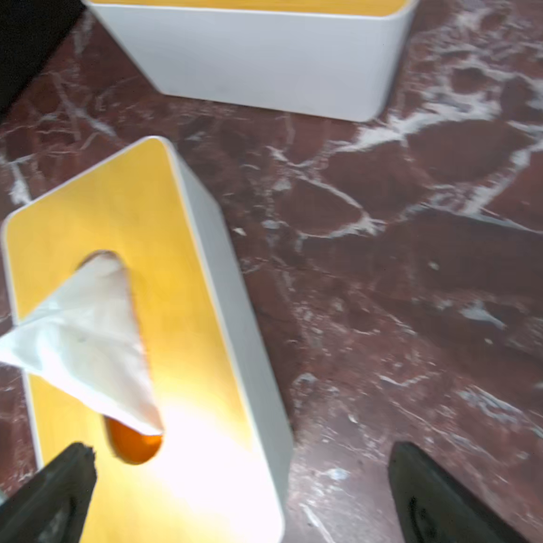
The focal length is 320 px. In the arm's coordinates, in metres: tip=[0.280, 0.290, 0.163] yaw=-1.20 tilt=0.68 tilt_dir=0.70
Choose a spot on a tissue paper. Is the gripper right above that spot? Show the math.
Tissue paper: pixel (76, 340)
Where the gripper would land: (290, 386)
Gap right in the picture ≈ -0.089 m
Gap up in the picture ≈ 0.031 m
Picture right, in the arm's axes = (cos(yaw), sin(yaw)) = (cos(-1.20), sin(-1.20)) = (0.362, -0.932)
Picture up, in the arm's axes = (-sin(yaw), cos(yaw)) = (0.932, 0.362)
Move = gap right × picture right + gap up × picture up = -0.089 × (0.362, -0.932) + 0.031 × (0.932, 0.362) = (-0.003, 0.094) m
New position = tip + move = (0.280, 0.290) + (-0.003, 0.094) = (0.277, 0.384) m
Distance to move = √((-0.003)² + 0.094²) = 0.094 m
Lined up (within 0.02 m)? 0.094 ≥ 0.02, so no
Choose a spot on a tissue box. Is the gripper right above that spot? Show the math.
Tissue box: pixel (290, 55)
Where the gripper would land: (290, 386)
Gap right in the picture ≈ 0.011 m
Gap up in the picture ≈ 0.200 m
Picture right, in the arm's axes = (cos(yaw), sin(yaw)) = (cos(-1.20), sin(-1.20)) = (0.362, -0.932)
Picture up, in the arm's axes = (-sin(yaw), cos(yaw)) = (0.932, 0.362)
Move = gap right × picture right + gap up × picture up = 0.011 × (0.362, -0.932) + 0.200 × (0.932, 0.362) = (0.190, 0.062) m
New position = tip + move = (0.280, 0.290) + (0.190, 0.062) = (0.470, 0.352) m
Distance to move = √(0.190² + 0.062²) = 0.200 m
Lined up (within 0.02 m)? 0.200 ≥ 0.02, so no
